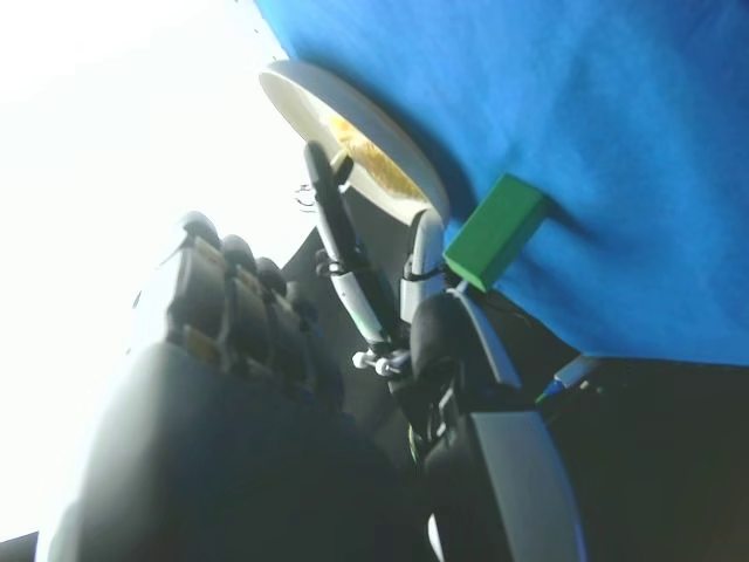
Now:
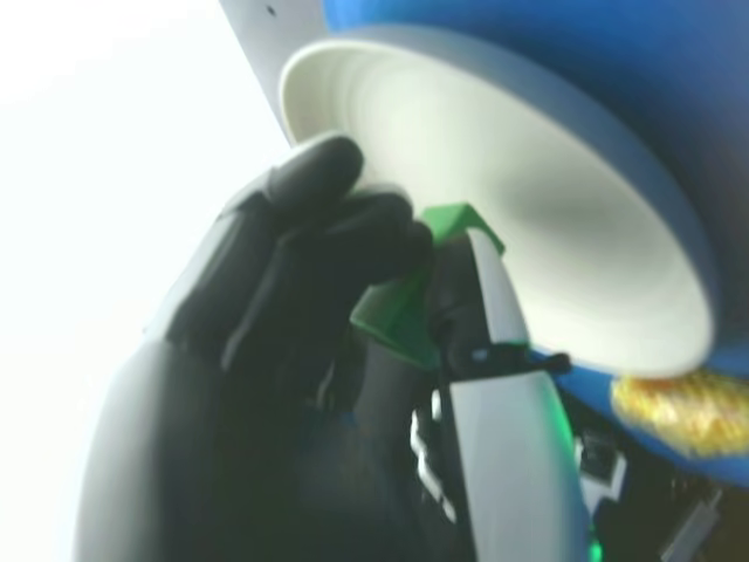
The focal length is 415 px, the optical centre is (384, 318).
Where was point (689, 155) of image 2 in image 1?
[431, 143]
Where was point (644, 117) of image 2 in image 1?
[409, 126]
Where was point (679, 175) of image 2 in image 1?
[435, 151]
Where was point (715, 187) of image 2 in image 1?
[447, 158]
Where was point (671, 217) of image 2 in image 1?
[414, 171]
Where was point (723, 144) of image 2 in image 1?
[435, 139]
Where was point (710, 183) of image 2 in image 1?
[445, 155]
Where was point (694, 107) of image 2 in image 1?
[417, 124]
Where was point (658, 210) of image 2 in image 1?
[404, 168]
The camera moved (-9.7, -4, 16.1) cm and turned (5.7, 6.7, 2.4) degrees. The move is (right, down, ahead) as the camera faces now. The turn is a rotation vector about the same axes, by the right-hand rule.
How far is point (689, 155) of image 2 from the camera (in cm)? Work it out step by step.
Match in image 1: (431, 143)
Lens distortion: too large to triangulate
Estimated depth ≈ 11.7 cm
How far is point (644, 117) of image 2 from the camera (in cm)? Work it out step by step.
Match in image 1: (409, 126)
Lens distortion: too large to triangulate
Estimated depth ≈ 11.6 cm
